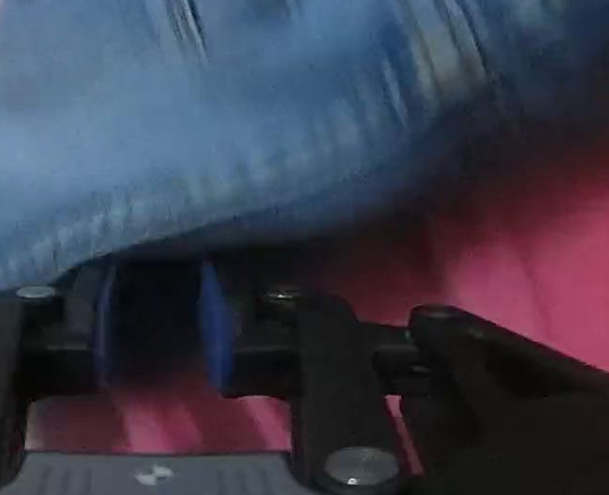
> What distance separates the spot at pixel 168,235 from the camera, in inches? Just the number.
5.0
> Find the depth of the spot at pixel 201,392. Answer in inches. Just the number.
7.8
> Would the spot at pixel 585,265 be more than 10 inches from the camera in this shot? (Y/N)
N
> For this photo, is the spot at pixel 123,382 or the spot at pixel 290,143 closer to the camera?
spot at pixel 290,143
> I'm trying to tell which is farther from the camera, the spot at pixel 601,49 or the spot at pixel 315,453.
spot at pixel 601,49
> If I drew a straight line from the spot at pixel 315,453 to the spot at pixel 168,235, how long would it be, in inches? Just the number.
2.7
